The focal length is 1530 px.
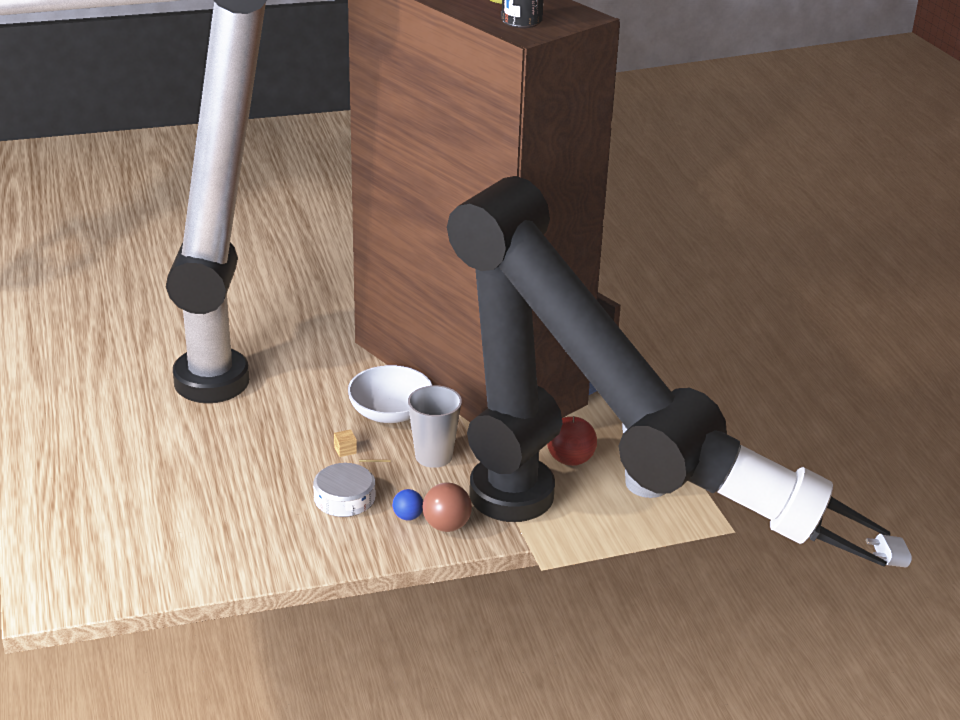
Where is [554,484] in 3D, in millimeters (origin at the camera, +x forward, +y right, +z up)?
(2121, 104, -173)

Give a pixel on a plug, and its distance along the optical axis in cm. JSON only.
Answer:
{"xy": [891, 550], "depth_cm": 177.3}

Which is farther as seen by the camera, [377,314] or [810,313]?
[810,313]

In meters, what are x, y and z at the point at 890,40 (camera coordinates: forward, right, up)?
(5.538, 1.491, 1.160)

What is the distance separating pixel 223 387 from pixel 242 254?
1.489ft

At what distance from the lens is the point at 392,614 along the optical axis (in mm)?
2969

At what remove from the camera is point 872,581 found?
308.9 cm

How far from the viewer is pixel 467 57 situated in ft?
6.53

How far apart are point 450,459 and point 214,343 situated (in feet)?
1.31

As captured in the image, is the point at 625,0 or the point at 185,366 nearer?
the point at 185,366

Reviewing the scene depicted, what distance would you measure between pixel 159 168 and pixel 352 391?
2.921ft

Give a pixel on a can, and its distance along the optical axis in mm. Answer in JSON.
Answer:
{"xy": [344, 489], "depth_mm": 2094}

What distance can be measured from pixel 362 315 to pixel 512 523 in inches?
19.38

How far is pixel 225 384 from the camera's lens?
230.0cm

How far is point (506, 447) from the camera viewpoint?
203.3cm

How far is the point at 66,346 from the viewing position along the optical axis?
7.979 ft

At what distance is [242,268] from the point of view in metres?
2.65

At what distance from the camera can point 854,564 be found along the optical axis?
3.13m

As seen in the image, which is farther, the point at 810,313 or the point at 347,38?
the point at 810,313
